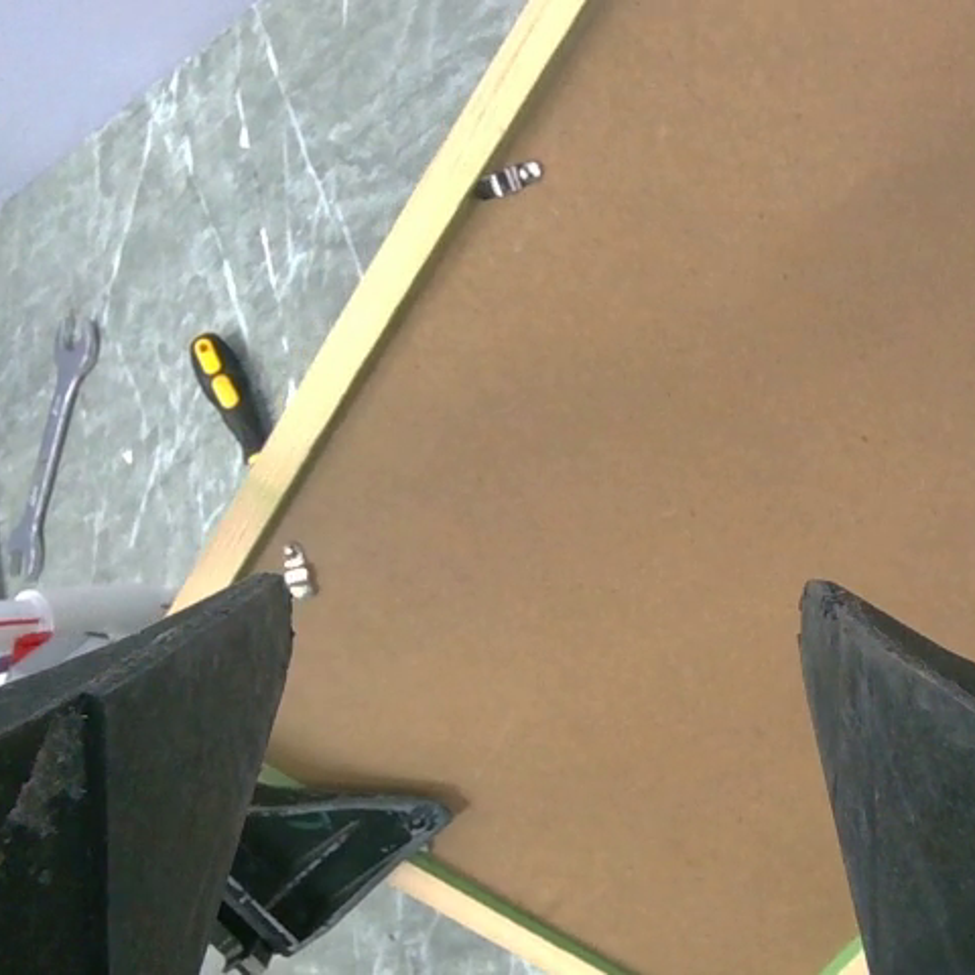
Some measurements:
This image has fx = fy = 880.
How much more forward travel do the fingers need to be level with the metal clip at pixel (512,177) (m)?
Around 0.187 meters forward.
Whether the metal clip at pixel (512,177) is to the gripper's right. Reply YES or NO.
NO
